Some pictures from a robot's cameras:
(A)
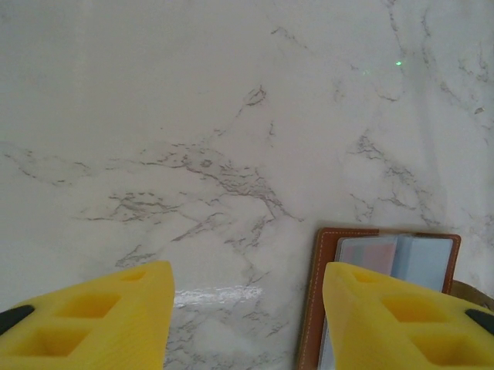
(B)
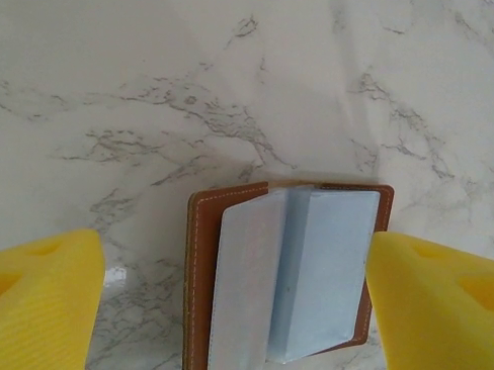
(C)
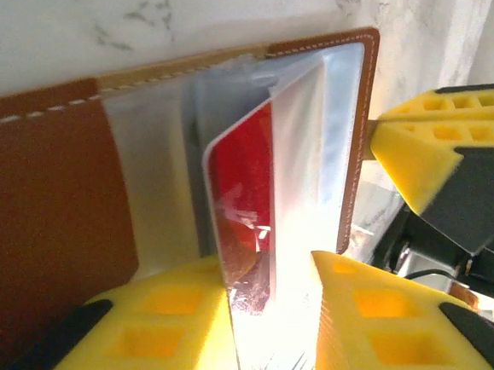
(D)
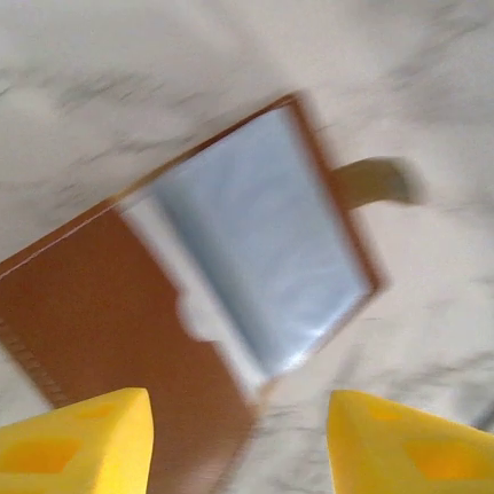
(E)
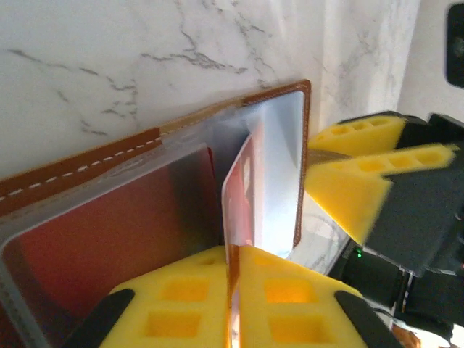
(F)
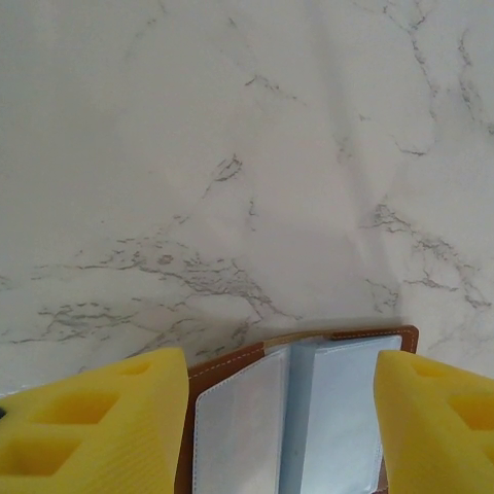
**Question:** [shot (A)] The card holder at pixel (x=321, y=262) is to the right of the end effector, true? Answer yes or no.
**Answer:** Yes

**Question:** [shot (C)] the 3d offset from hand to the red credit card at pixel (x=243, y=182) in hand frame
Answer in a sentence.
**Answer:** The fingertips need to go 0.8 centimetres left, 2.9 centimetres up and 0.0 centimetres forward.

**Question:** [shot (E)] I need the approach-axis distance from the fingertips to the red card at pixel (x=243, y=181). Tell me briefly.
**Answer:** Roughly 1.6 centimetres.

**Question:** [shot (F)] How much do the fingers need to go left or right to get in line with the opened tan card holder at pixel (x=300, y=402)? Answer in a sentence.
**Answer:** It comes to 0.8 centimetres right.

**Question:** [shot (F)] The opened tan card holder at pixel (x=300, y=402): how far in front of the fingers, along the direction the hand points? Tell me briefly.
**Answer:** Approximately 5.9 centimetres.

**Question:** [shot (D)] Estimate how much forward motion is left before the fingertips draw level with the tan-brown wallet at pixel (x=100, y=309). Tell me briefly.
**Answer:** About 5.9 centimetres, forward only.

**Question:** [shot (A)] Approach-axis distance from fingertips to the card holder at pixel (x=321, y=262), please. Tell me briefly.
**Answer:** The card holder at pixel (x=321, y=262): 7.2 centimetres.

